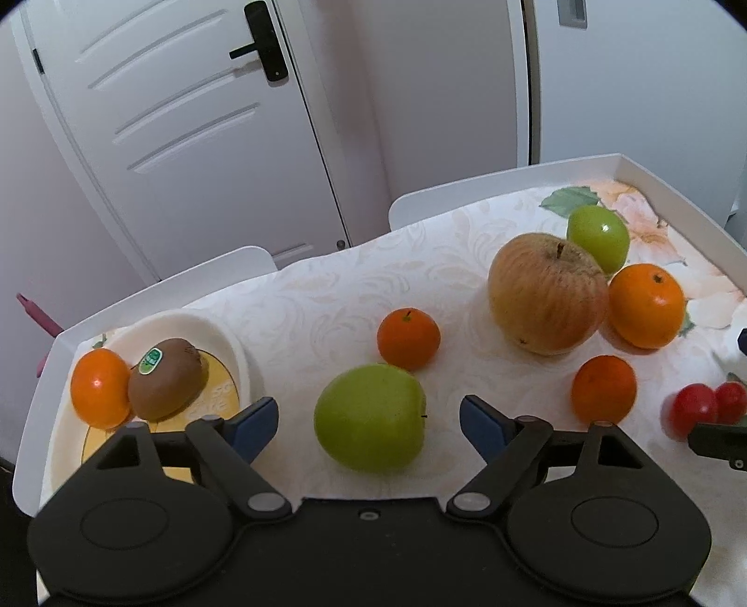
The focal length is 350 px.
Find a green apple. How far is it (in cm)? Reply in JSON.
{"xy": [369, 420], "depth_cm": 14.7}
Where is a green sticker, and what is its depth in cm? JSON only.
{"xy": [151, 359], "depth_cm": 19.9}
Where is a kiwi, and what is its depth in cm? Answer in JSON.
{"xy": [169, 376], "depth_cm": 19.7}
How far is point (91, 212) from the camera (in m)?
0.88
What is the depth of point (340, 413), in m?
0.15
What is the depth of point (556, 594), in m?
0.04
